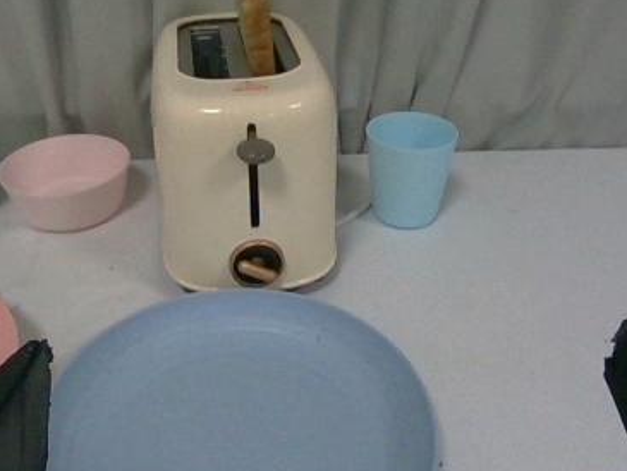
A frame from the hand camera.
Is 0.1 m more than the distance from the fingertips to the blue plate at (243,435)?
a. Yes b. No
b
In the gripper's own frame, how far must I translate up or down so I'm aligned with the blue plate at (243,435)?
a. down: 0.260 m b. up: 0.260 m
a
